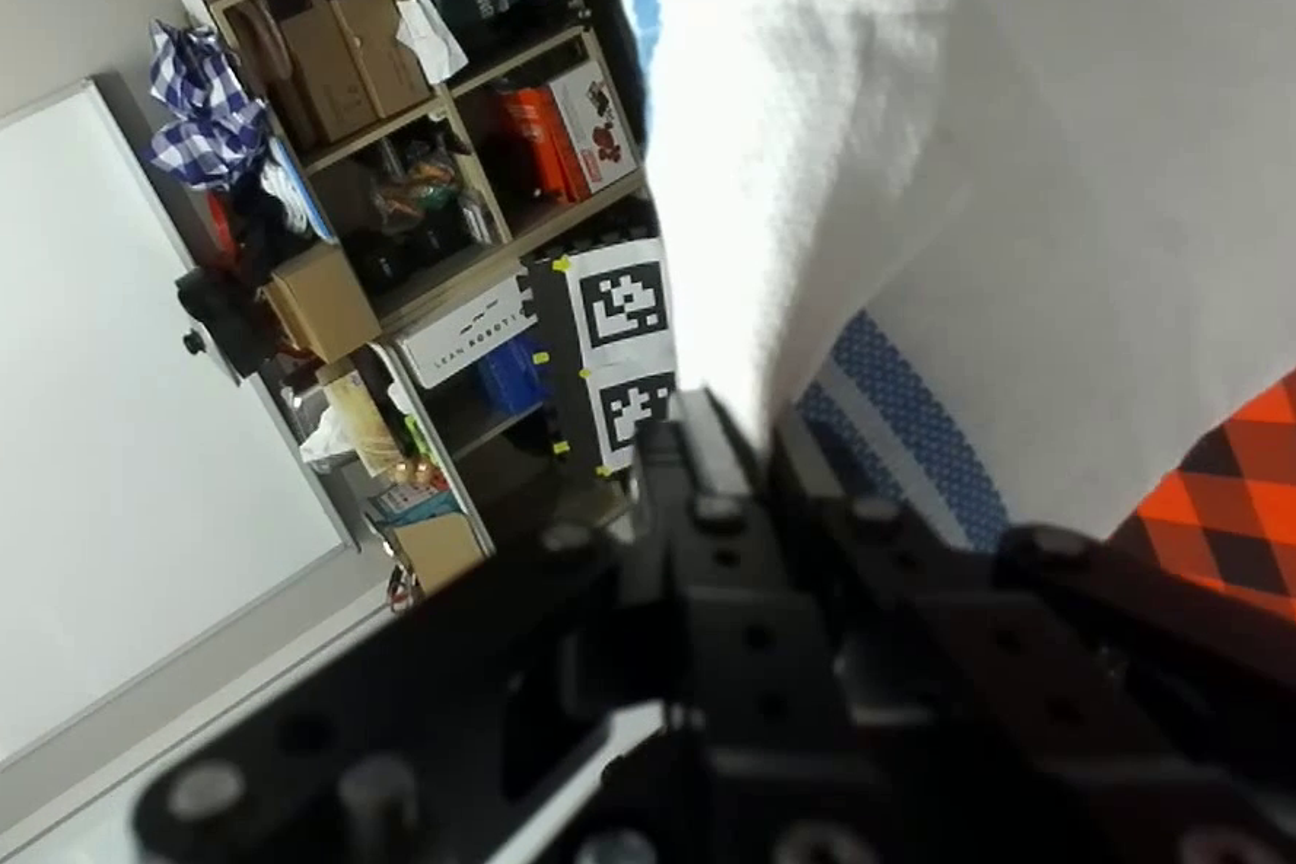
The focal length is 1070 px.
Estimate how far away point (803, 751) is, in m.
0.08
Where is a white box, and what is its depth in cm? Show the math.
Pixel: (579, 88)
Edges: (571, 70), (615, 180)
Size in the image = sqrt((615 - 571)^2 + (180 - 70)^2) = 118 px
Physical size ≈ 24.9 cm
Depth = focal length * physical size / size in the image = 1070 * 24.9 / 118 = 225.8 cm
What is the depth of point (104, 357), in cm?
198.5
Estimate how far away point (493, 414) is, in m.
2.24
